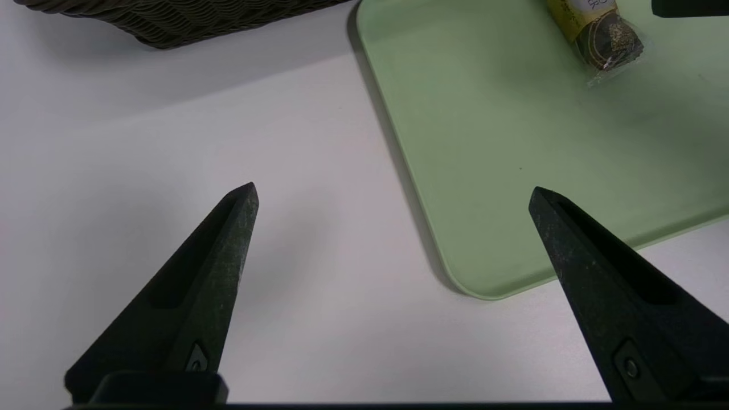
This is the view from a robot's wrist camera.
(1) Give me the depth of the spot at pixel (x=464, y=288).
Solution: Somewhere near 0.265 metres.
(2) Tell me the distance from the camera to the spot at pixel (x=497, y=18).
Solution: Depth: 0.316 metres.
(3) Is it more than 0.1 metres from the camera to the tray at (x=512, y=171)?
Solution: yes
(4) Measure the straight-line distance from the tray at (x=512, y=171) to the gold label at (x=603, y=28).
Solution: They're about 0.130 metres apart.
